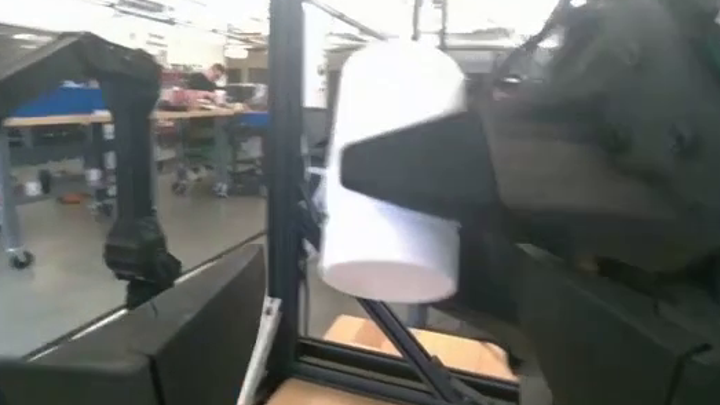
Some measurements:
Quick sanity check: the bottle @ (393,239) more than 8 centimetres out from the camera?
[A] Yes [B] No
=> [A] Yes
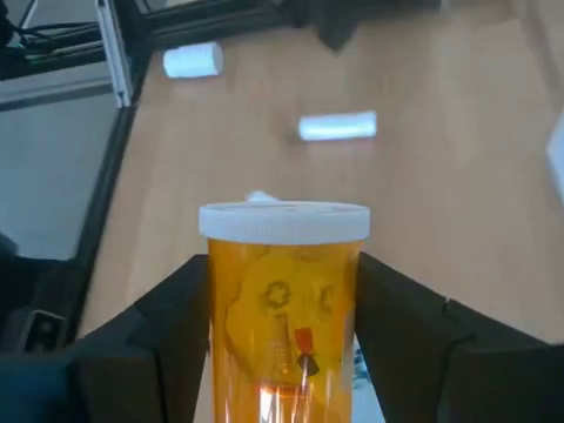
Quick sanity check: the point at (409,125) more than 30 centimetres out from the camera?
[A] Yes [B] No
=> [A] Yes
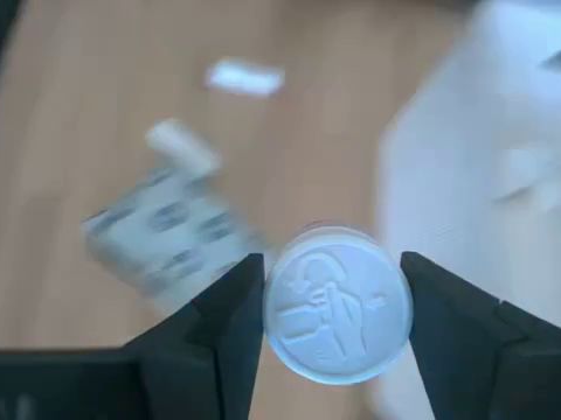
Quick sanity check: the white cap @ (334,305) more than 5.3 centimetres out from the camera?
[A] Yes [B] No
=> [A] Yes
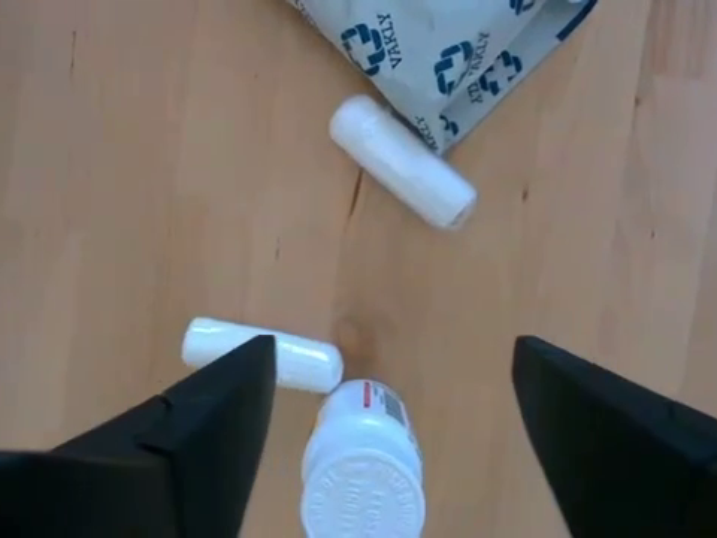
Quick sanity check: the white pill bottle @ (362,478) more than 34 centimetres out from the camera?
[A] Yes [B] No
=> [B] No
